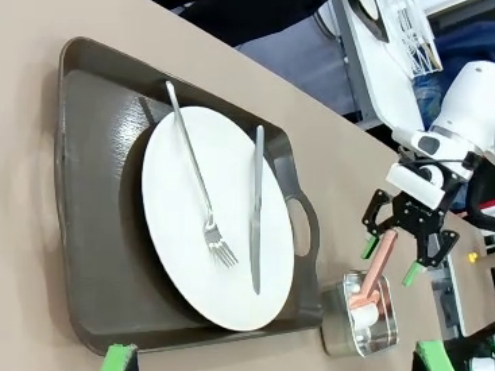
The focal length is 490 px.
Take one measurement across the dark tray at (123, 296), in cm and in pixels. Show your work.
Physical span ≈ 28.0 cm
Opposite edges: (174, 77), (199, 343)
Apparent span = √((199 - 174)² + (343 - 77)²) = 267 px
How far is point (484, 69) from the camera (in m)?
0.65
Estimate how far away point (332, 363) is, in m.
0.69
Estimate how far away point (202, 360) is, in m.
0.47
